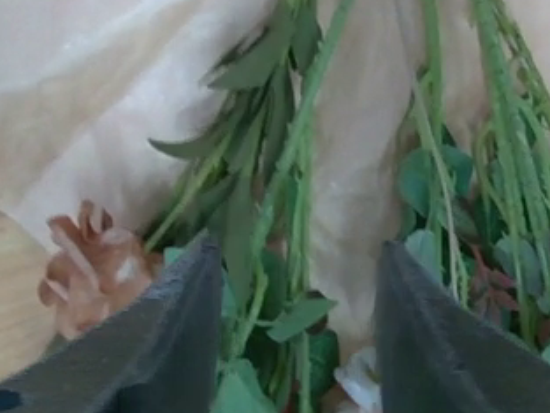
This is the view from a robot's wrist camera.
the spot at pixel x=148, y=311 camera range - 11 cm
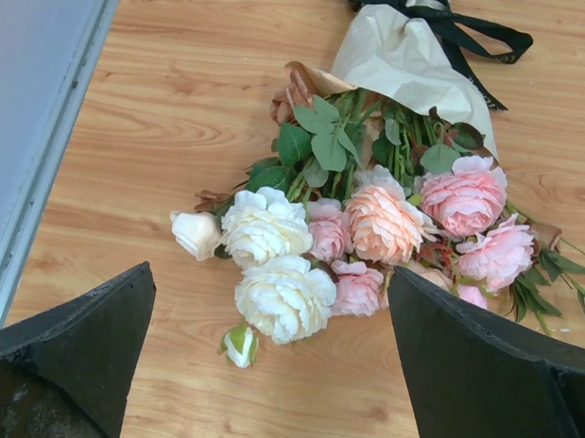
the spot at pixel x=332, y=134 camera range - 36 cm
